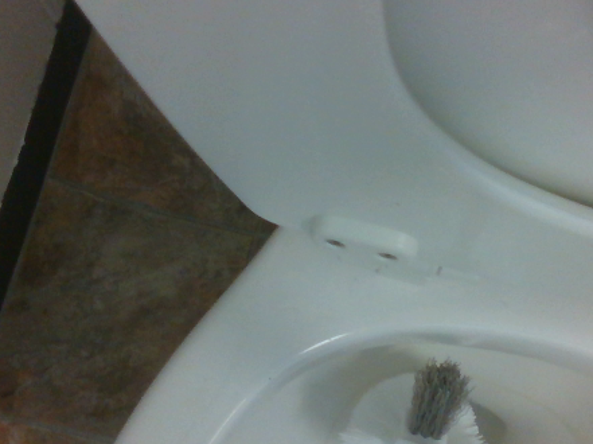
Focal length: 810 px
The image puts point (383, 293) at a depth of 33 centimetres.
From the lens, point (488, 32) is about 17 centimetres away.
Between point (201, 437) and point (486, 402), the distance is 25 centimetres.
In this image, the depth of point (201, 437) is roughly 32 centimetres.
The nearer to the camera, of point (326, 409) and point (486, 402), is point (326, 409).
